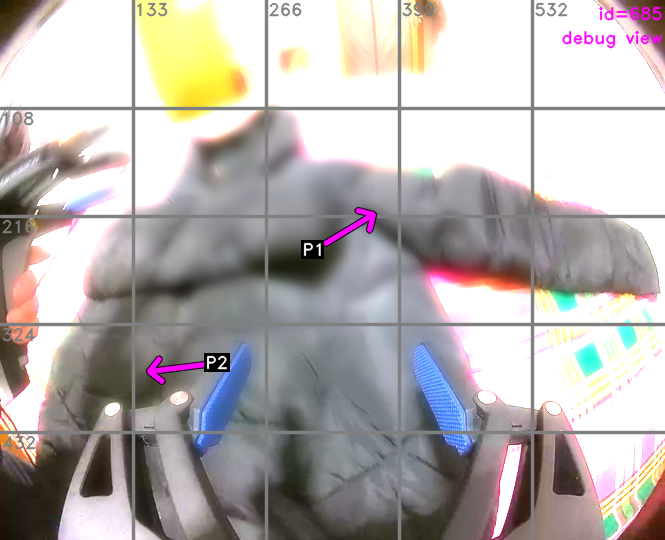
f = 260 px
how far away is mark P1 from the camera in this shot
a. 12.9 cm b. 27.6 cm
b
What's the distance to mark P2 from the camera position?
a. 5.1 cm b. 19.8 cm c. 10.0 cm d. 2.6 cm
b
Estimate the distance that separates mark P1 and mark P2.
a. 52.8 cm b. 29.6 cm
b
